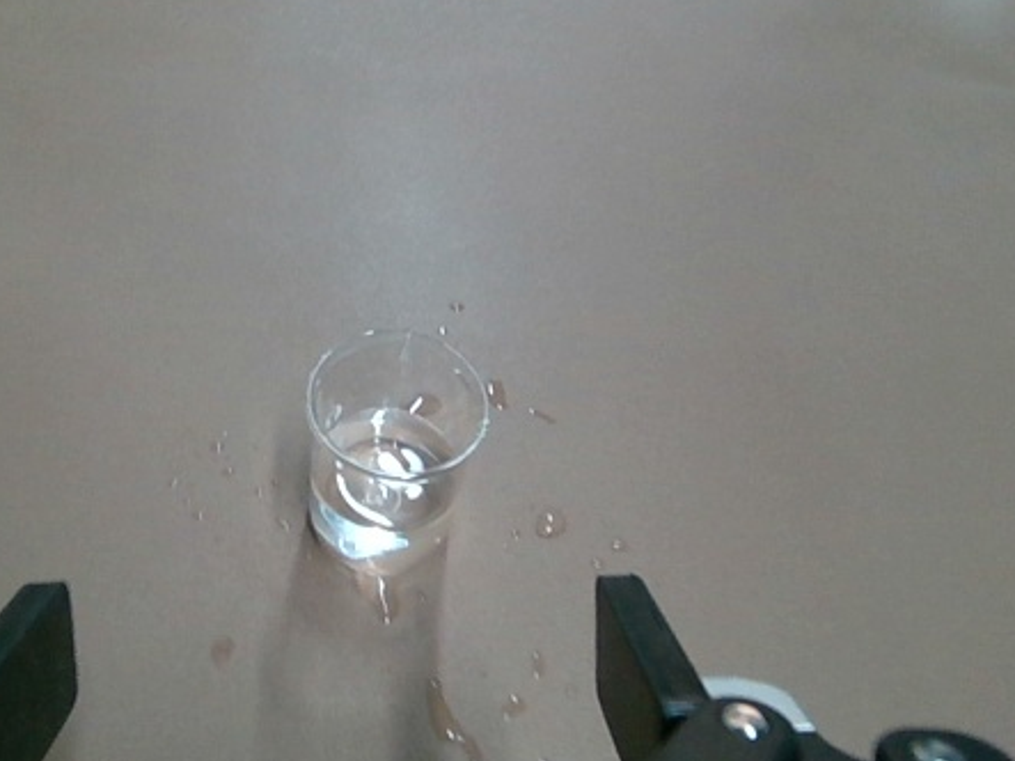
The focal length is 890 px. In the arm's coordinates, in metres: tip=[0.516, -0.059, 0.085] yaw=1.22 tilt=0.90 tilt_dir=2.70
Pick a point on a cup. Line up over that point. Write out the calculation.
Cup: pixel (395, 399)
Going straight down, the gripper lands at: (317, 754)
Offset right in the picture ≈ 0.023 m
Offset up in the picture ≈ 0.116 m
Picture right, in the arm's axes = (cos(yaw), sin(yaw)) = (cos(1.22), sin(1.22)) = (0.344, 0.939)
Picture up, in the arm's axes = (-sin(yaw), cos(yaw)) = (-0.939, 0.344)
Move = offset right * picture right + offset up * picture up = 0.023 * (0.344, 0.939) + 0.116 * (-0.939, 0.344) = (-0.101, 0.062) m
New position = tip + move = (0.516, -0.059) + (-0.101, 0.062) = (0.415, 0.003) m
Distance to move = sqrt((-0.101)^2 + 0.062^2) = 0.119 m
Lined up to begin with (within 0.02 m)? 0.119 >= 0.02, so no
